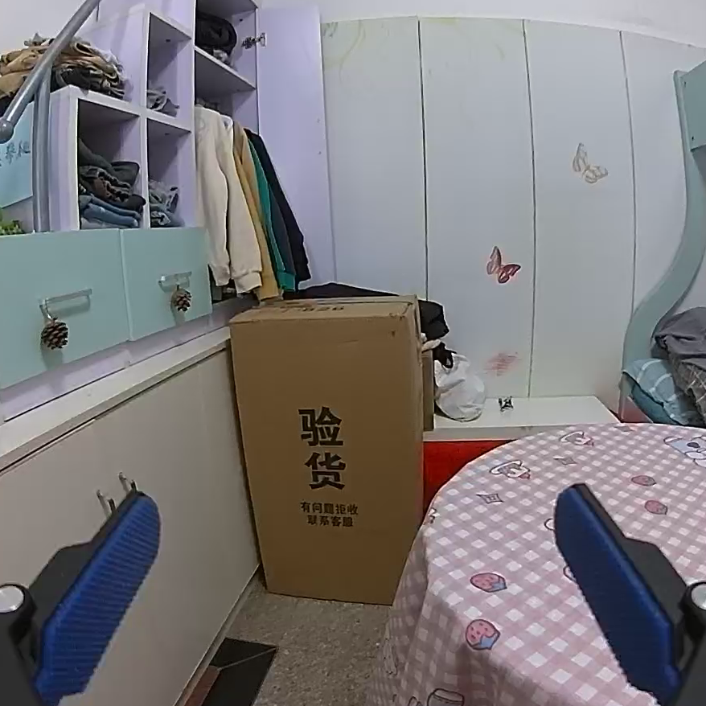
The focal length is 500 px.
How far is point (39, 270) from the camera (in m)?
0.700
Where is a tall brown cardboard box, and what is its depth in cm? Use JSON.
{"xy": [326, 374], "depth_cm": 115.2}
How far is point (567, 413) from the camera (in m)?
1.583
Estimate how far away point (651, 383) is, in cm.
151.7
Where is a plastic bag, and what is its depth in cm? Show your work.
Location: (460, 392)
Opposite edges: (458, 354), (461, 420)
Size in pixels = √((461 − 458)² + (420 − 354)²) = 66 px
Actual size ≈ 22.3 cm
Depth = focal length × actual size / size in pixels = 500 × 22.3 / 66 = 168.9 cm
